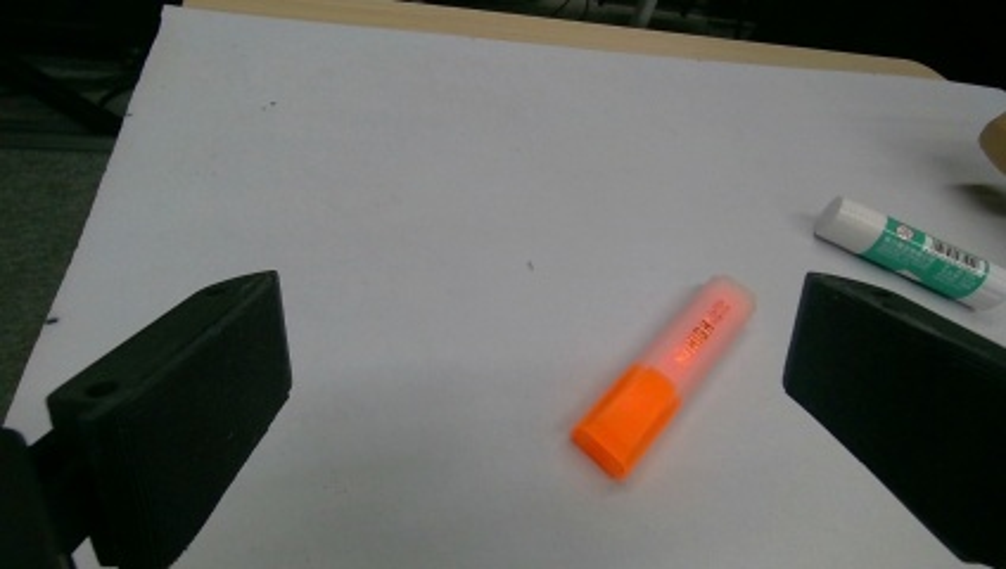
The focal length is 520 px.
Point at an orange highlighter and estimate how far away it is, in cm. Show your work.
Position in the image: (665, 375)
Edge pixels: (643, 354), (686, 391)
Size in pixels = sqrt((686 - 643)**2 + (391 - 354)**2) = 57 px
Actual size ~ 2.2 cm
Distance from the camera = focal length * actual size / size in pixels = 520 * 2.2 / 57 = 20.1 cm
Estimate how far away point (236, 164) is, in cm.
24.5
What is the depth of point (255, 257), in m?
0.213
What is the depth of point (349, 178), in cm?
25.5
